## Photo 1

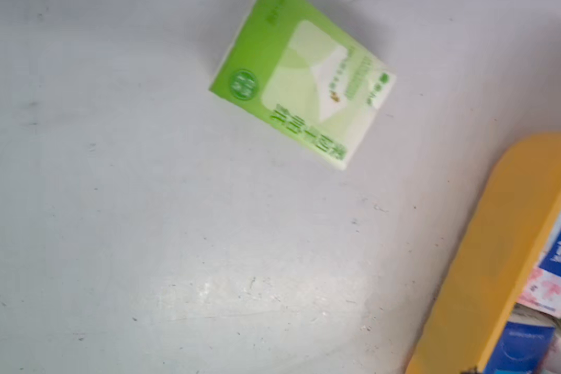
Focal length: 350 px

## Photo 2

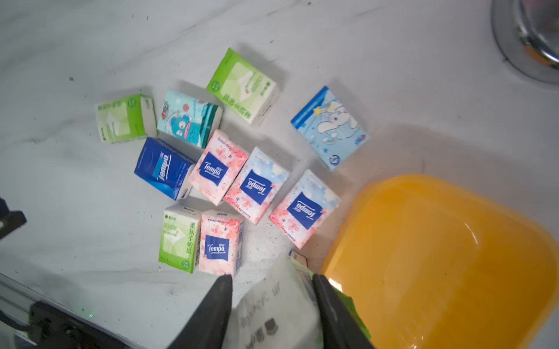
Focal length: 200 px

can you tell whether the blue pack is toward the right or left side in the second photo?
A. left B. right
A. left
